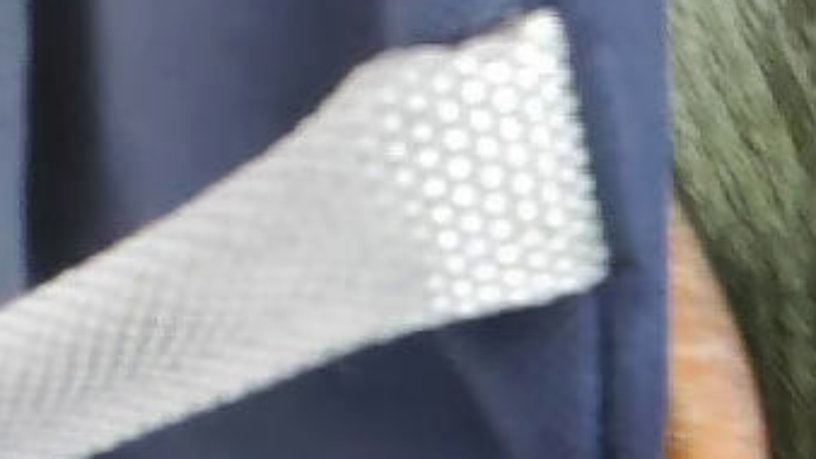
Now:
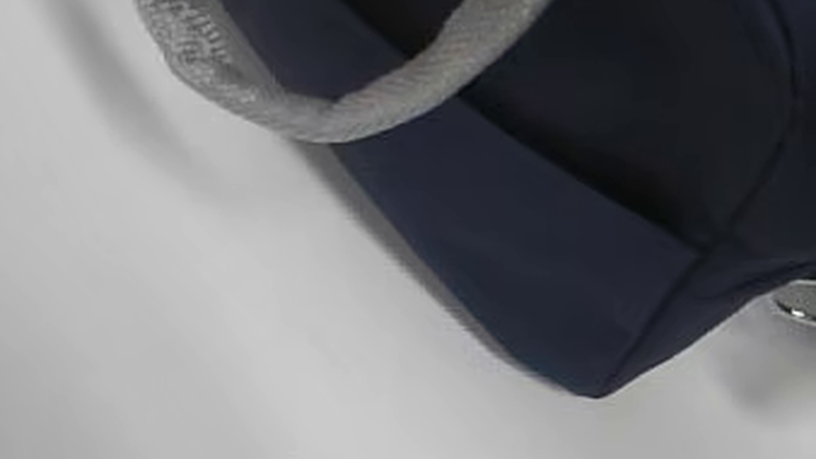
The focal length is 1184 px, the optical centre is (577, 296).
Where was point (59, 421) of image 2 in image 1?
out of view
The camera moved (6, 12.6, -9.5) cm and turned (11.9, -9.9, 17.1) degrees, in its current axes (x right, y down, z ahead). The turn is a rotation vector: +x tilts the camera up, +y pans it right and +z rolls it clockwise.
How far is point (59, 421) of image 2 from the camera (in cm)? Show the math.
Match in image 1: out of view, so can't triangulate
Depth ≈ 29.7 cm
